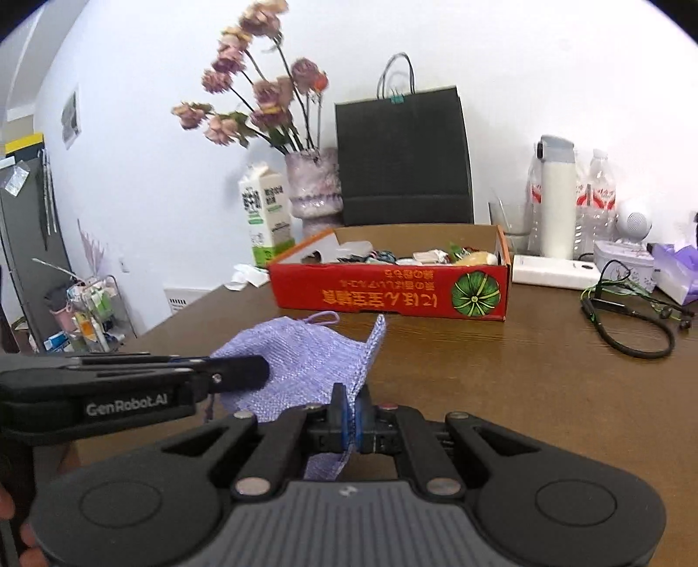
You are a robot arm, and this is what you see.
1. How far is it from the surface at <572, 161> over to the white power bank @ <554, 273>?
A: 31.4 cm
B: 11.4 cm
C: 52.2 cm
D: 18.9 cm
D
2. If I'm looking through this camera, how far away is the white power bank @ <554, 273>?
A: 78.5 cm
B: 41.3 cm
B
3. Could you estimate how far the surface at <213, 317> is from the camera?
A: 98.6 cm
B: 49.3 cm
B
4. Depth of the surface at <283, 93> from the viewer?
A: 83.5 cm
B: 49.0 cm
B
5. Distance of the surface at <341, 138> from camera < 80 cm?
A: Yes
B: No
A
6. I'd like to know the distance between the surface at <532, 332> and the surface at <283, 93>.
A: 114.3 cm
B: 56.4 cm
B
